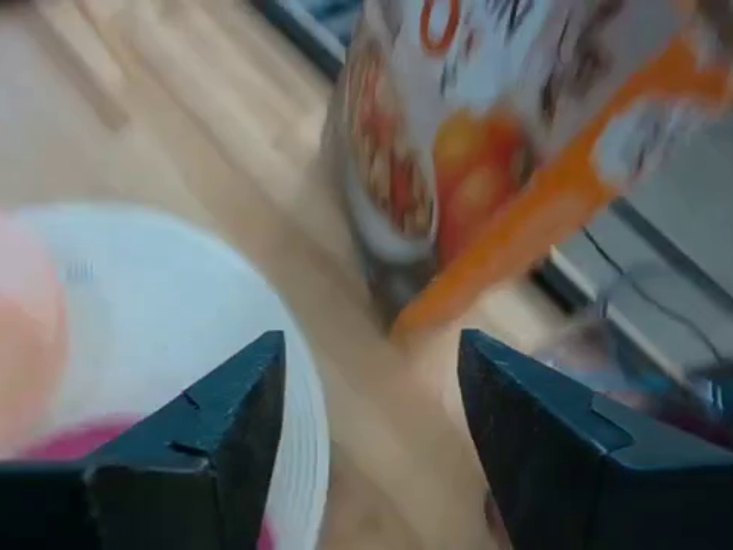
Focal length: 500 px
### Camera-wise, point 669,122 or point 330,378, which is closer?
point 669,122

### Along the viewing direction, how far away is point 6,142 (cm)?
around 40.3 cm

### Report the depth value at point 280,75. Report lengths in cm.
around 49.3 cm

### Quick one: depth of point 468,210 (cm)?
around 25.2 cm

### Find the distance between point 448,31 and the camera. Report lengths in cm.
around 24.2 cm

